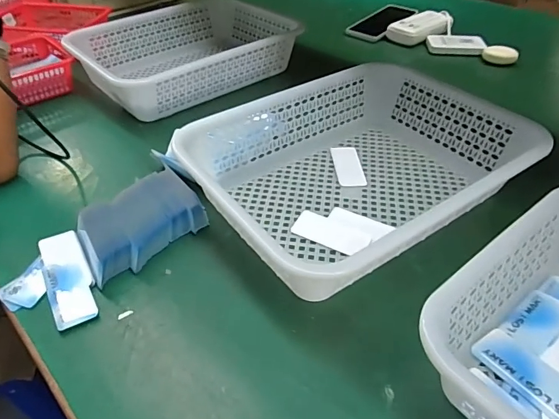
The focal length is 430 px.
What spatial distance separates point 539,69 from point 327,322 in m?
1.116

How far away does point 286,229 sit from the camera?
1.548ft

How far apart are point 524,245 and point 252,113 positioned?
319 mm

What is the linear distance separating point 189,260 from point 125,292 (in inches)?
2.77

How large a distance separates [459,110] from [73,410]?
53.7 centimetres

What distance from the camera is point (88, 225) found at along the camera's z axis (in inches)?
16.63

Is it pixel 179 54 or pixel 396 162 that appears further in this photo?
pixel 179 54

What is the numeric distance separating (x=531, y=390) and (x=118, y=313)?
1.138ft

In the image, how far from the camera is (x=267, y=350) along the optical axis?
1.199 feet

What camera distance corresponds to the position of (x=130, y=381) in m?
0.336

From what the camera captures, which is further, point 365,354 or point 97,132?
point 97,132

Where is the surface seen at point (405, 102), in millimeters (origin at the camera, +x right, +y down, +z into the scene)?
(178, -152, 615)

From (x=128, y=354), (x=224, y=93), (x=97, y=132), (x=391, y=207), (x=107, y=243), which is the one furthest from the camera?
(x=224, y=93)

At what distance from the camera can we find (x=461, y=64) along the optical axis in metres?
0.869

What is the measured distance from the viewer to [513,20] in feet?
3.885

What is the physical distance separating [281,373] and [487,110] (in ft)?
1.323

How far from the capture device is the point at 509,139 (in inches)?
20.49

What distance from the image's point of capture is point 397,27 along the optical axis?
2.921ft

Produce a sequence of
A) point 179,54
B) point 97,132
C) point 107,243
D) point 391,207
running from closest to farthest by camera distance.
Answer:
point 107,243, point 391,207, point 97,132, point 179,54

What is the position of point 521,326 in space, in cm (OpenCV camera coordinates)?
(20.9, 10.1, 38.1)

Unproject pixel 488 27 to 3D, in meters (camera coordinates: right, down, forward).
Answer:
(0.592, -0.519, 1.243)

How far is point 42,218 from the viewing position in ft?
1.696

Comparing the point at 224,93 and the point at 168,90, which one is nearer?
the point at 168,90
